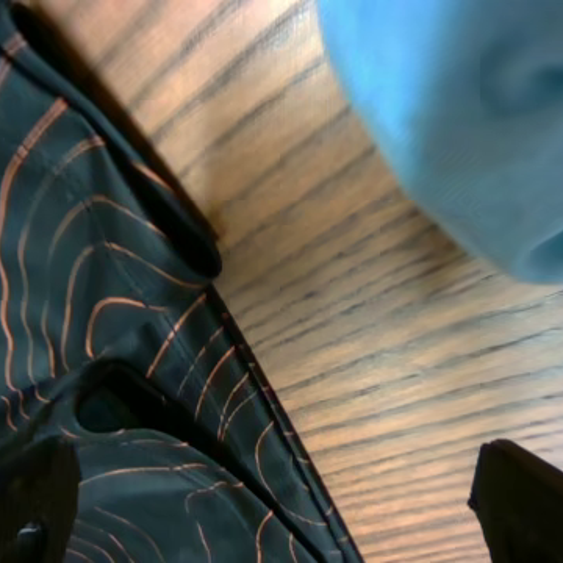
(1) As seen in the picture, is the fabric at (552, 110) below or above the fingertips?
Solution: above
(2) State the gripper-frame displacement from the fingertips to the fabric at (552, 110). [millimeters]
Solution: right by 40 mm, up by 63 mm and forward by 5 mm
